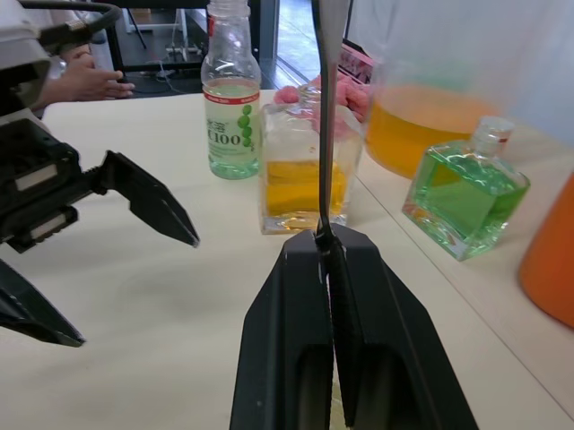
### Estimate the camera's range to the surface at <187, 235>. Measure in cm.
21.3

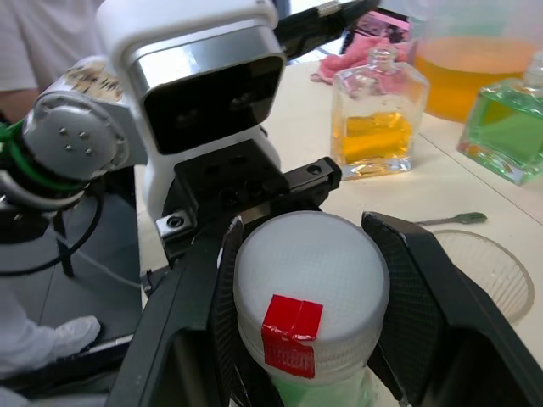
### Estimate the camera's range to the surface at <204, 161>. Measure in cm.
12.9

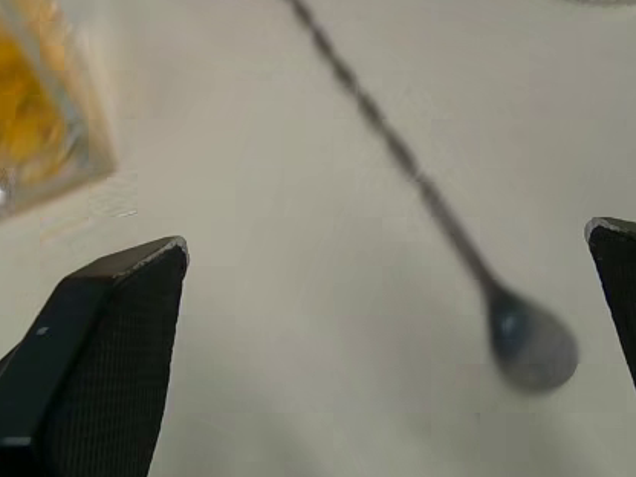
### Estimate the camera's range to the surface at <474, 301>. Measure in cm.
15.6

